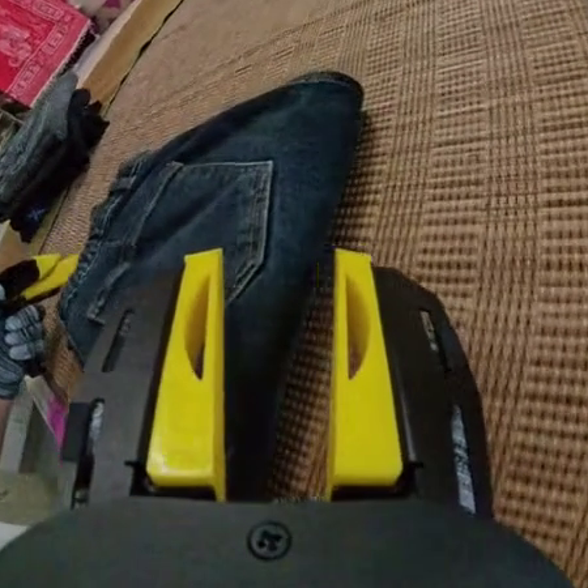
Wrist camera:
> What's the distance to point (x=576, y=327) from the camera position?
17.6 cm
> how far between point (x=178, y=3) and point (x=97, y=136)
65.9 cm
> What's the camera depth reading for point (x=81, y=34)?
244.6 cm
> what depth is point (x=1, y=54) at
207.2 cm
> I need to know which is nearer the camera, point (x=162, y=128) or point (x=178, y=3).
point (x=162, y=128)
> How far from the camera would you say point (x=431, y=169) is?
26.7 cm
